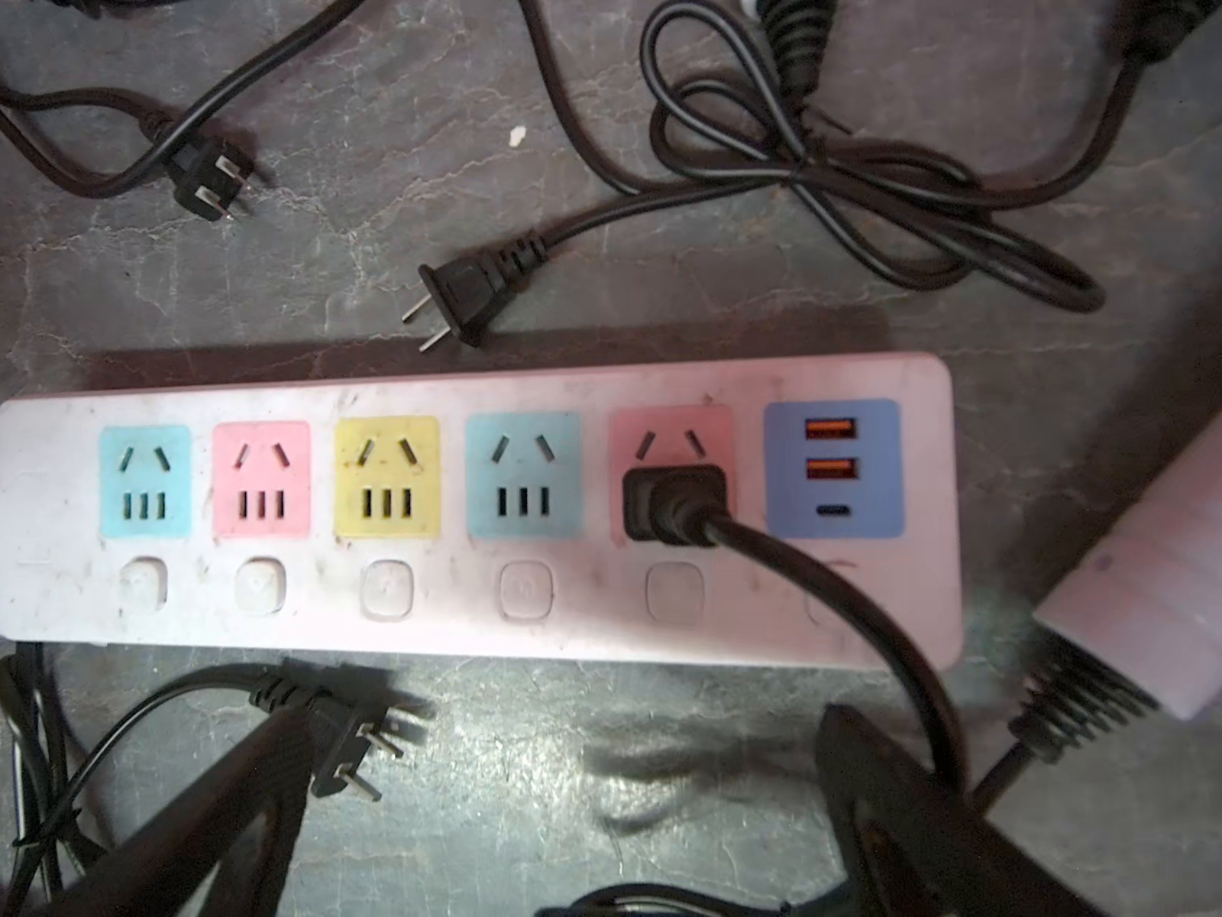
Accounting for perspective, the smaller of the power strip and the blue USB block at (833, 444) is the blue USB block.
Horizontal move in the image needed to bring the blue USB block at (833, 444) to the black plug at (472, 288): left.
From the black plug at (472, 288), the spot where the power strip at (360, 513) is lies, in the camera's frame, 3.2 centimetres to the left, 6.8 centimetres down and 1.3 centimetres back.
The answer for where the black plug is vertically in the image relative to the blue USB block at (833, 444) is up.
